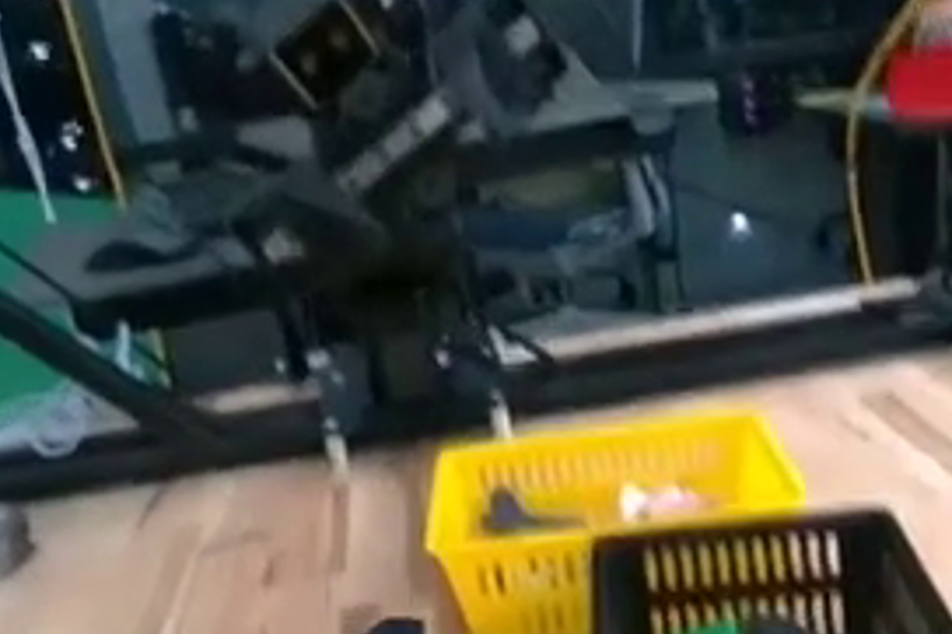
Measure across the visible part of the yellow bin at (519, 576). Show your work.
Physical span ≈ 14.5 cm
Edges: (436, 556), (803, 504)
Span in the image = √((803 - 436)² + (556 - 504)²) = 371 px
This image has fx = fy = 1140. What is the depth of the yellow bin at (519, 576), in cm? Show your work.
Distance from the camera = focal length · physical span / span in the image = 1140 · 14.5 / 371 = 44.6 cm
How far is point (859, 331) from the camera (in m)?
0.761
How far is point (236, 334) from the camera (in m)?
1.150
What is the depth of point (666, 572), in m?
0.436
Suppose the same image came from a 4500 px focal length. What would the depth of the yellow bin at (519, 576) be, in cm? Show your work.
Distance from the camera = focal length · physical span / span in the image = 4500 · 14.5 / 371 = 175.9 cm
